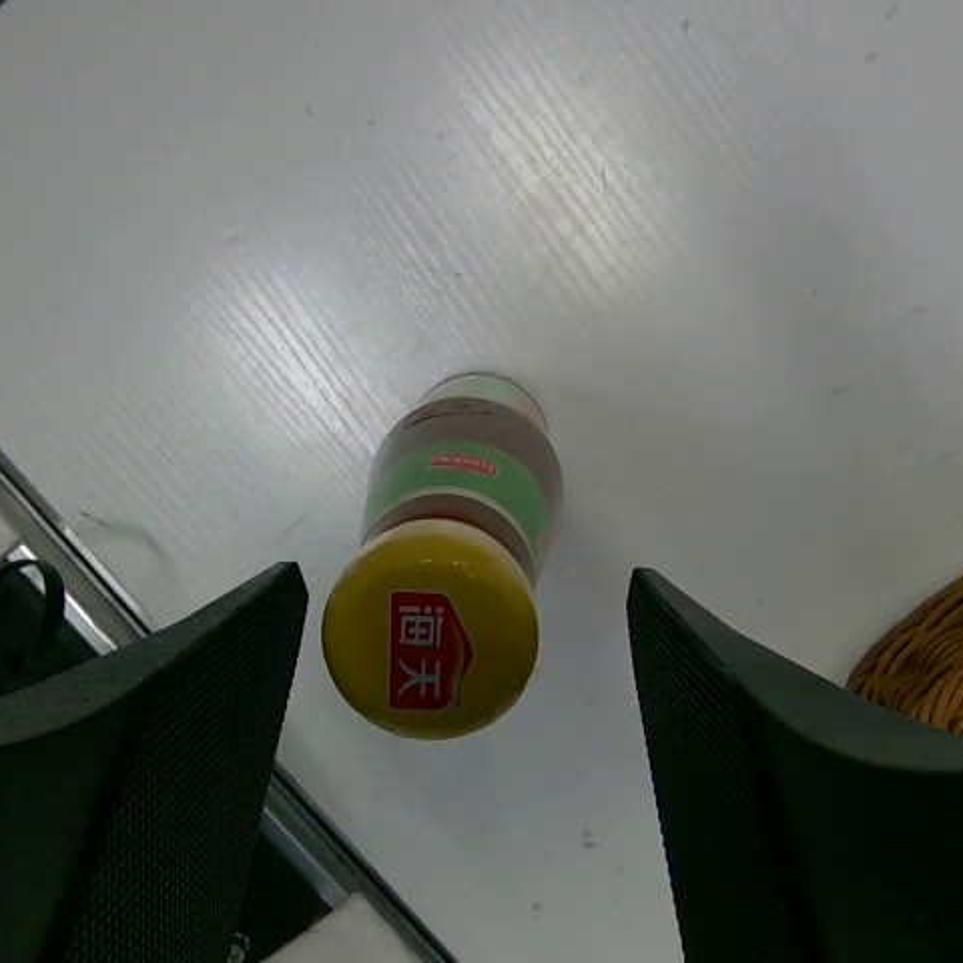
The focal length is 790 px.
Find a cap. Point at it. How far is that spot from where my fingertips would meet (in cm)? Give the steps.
Where the fingertips would meet: pixel (461, 580), depth ~ 14.9 cm
Cap: pixel (430, 626), depth ~ 11.9 cm
Forward = object depth - fingertip depth = 11.9 - 14.9 = -3.0 cm
Right of the fingertips ~ -0.3 cm
Down from the fingertips ~ 0.4 cm
Distance = sqrt(forward**2 + right**2 + down**2) = sqrt((-3.0)**2 + (-0.3)**2 + 0.4**2) = 3.0 cm
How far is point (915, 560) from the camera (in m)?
0.304
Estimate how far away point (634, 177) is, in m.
0.278
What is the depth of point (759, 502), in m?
0.301
